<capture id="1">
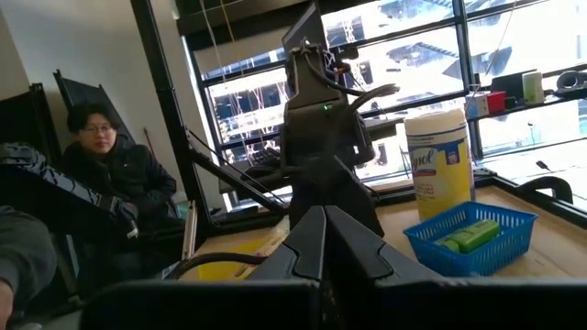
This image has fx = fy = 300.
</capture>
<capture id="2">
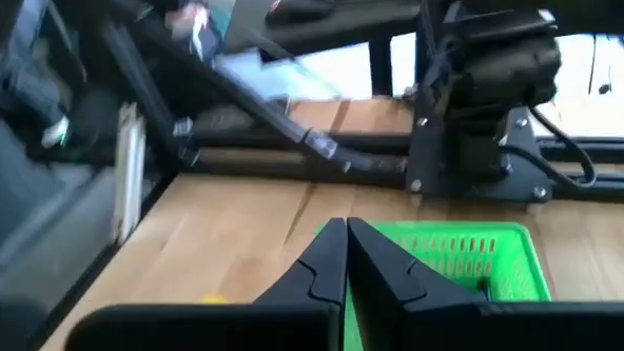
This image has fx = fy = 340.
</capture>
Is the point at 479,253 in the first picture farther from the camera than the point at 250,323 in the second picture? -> yes
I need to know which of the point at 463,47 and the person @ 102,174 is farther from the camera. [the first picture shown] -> the point at 463,47
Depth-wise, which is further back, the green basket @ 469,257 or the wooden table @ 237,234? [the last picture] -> the wooden table
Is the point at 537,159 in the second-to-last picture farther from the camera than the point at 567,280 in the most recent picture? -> yes
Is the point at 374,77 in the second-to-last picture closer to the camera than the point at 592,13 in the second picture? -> no
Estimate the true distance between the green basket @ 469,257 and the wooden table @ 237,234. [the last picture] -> roughly 0.22 metres
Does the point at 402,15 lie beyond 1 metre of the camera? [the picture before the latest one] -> yes
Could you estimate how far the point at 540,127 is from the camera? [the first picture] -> roughly 3.11 metres
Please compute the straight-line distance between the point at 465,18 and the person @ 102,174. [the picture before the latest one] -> roughly 3.64 metres
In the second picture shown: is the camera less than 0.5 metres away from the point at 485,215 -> yes
